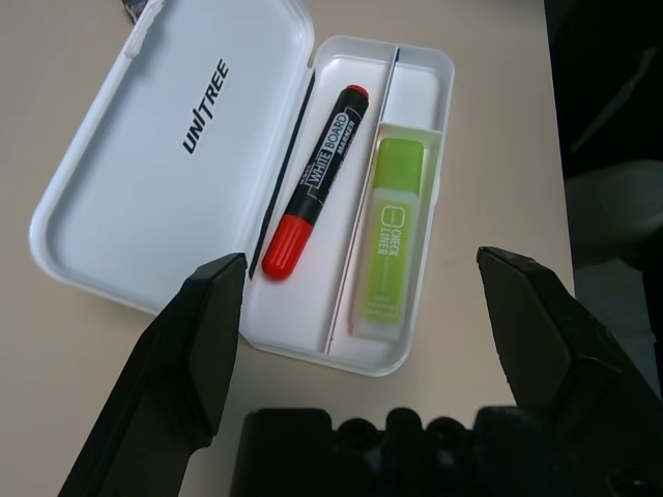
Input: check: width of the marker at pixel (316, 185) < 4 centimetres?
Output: yep
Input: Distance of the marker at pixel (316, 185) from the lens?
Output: It's about 21.3 centimetres away.
